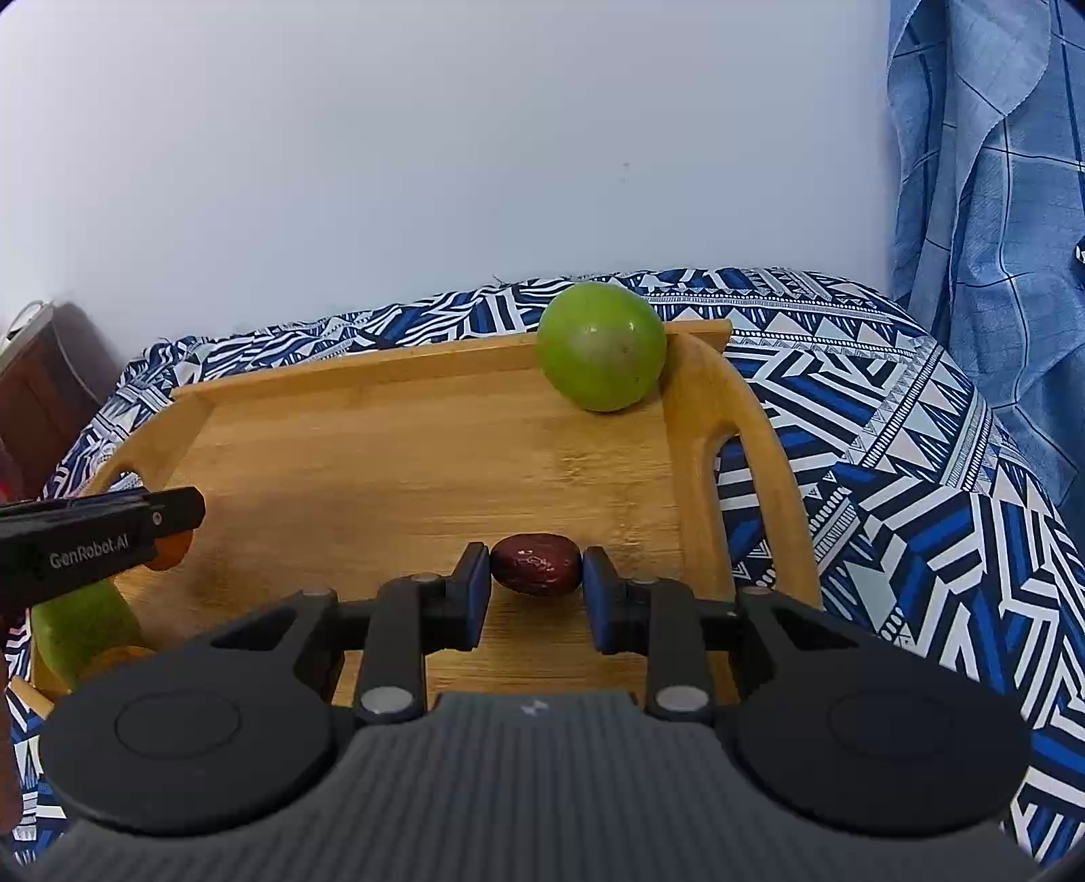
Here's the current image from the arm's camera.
(1) Using a depth slice that isolates whichever of the smaller green fruit at (601, 344) and the wrinkled dark red dried date is nearer, would the slice exclude the wrinkled dark red dried date?
a. yes
b. no
Solution: b
(2) Viewed in portrait after a clockwise quarter-turn, does the wooden tray at (352, 473) lie toward the bottom or top?
a. bottom
b. top
Solution: b
(3) If a torch held at the camera lights two identical objects, which ends up lit more strongly, the wrinkled dark red dried date or the smaller green fruit at (601, 344)?
a. the wrinkled dark red dried date
b. the smaller green fruit
Solution: a
